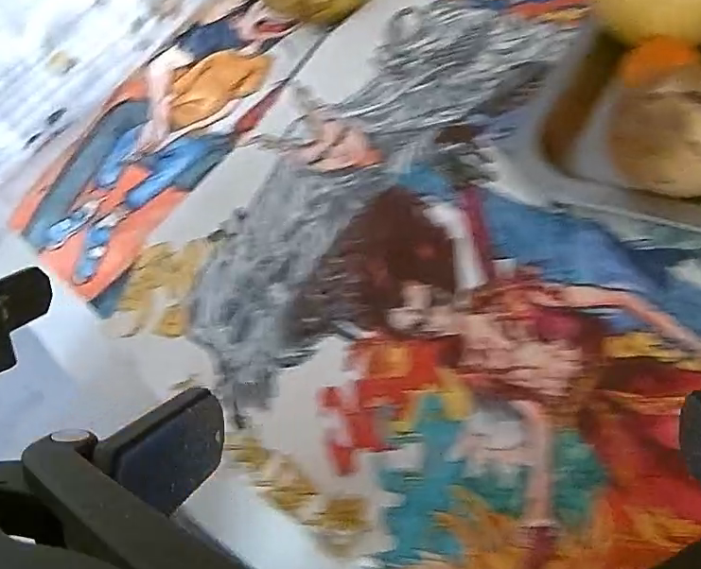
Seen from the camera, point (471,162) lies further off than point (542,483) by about 8 centimetres.
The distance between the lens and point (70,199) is 42 centimetres.
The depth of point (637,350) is 21 centimetres.
